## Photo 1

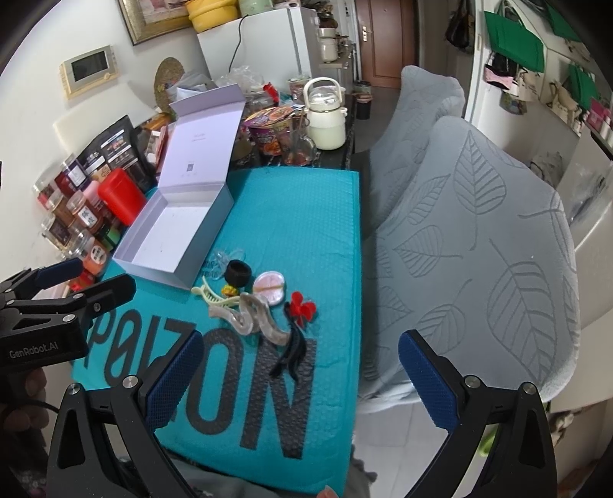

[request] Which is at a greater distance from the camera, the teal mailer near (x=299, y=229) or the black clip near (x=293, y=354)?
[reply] The teal mailer
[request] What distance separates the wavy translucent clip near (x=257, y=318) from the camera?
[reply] 31.9 centimeters
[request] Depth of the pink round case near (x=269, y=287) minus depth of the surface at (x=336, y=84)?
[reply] -9.3 centimeters
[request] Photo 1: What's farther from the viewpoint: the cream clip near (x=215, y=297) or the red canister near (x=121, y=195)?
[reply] The red canister
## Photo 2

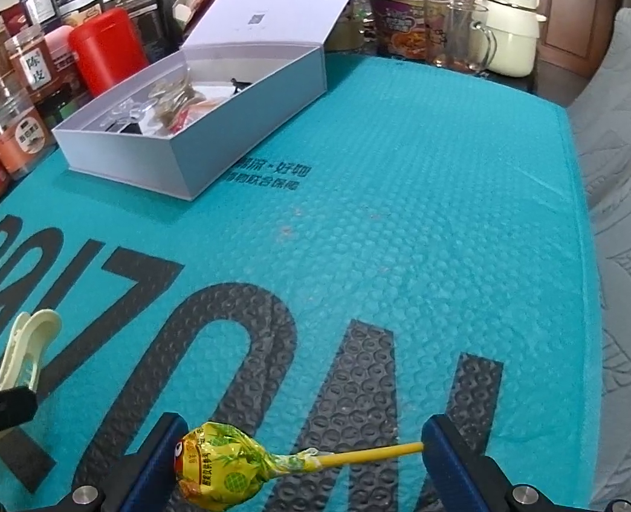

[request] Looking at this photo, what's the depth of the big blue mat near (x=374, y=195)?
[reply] 26.5 centimeters
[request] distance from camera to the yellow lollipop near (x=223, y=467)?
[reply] 8.3 centimeters
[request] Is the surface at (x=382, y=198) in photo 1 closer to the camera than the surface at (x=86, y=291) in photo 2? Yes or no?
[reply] No
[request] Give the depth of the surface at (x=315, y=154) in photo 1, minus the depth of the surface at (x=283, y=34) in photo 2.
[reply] 16.5 centimeters
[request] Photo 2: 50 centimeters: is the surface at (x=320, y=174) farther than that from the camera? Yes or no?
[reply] No
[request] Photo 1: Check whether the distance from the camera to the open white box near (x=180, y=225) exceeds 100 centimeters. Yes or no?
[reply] No
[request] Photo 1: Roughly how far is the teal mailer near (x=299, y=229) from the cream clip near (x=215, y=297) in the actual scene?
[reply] 19.1 centimeters
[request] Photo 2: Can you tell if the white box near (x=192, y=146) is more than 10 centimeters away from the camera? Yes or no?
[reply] Yes
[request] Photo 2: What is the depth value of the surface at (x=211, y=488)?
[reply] 7.9 centimeters
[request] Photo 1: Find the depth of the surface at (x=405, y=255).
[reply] 41.9 centimeters
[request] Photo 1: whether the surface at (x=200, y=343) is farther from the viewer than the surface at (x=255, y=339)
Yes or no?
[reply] No
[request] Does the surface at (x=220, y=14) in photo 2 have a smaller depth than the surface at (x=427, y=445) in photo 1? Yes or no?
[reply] Yes
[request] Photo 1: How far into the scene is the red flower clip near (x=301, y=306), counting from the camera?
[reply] 31.7 centimeters
